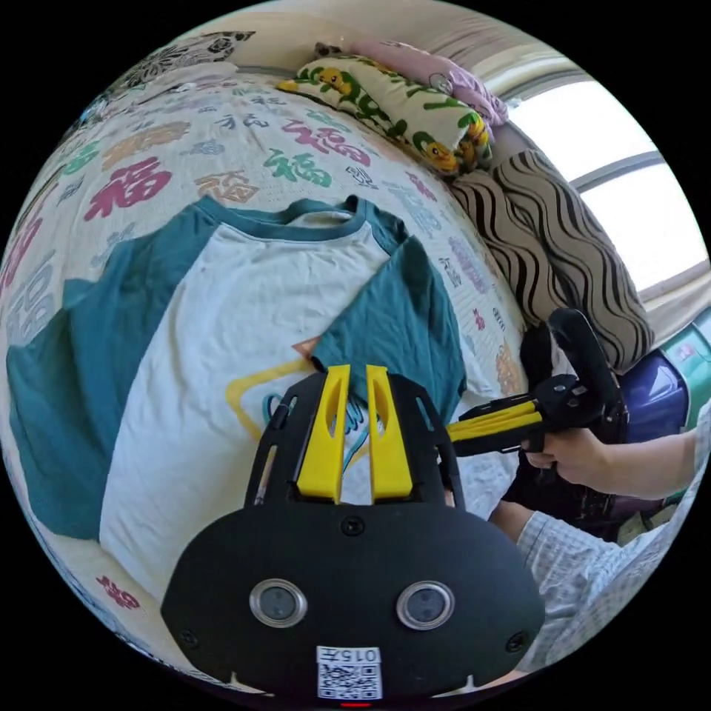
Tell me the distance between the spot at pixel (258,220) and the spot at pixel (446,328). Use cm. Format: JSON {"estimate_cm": 24.1}
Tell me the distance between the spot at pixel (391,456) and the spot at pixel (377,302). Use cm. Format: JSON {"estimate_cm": 16.4}
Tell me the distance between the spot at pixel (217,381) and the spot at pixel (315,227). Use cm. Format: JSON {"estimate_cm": 16.6}
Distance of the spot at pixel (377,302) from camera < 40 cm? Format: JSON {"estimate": true}
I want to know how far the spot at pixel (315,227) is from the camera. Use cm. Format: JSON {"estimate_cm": 17.9}
